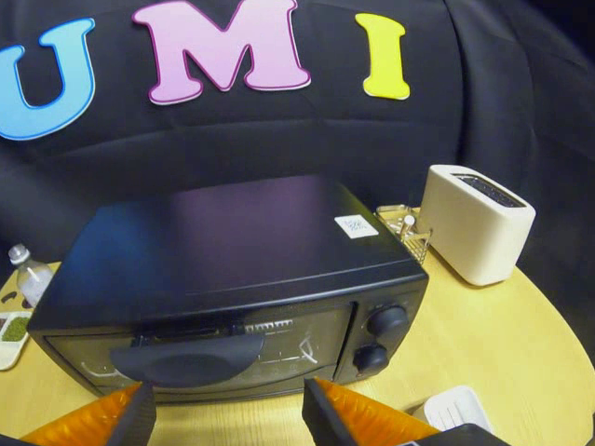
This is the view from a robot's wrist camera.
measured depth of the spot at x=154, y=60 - 21in
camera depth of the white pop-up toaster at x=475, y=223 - 17in
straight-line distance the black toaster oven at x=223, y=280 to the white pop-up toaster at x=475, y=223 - 17in
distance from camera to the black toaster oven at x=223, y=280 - 8in
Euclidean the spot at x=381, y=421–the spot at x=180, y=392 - 9in
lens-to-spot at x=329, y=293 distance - 8in
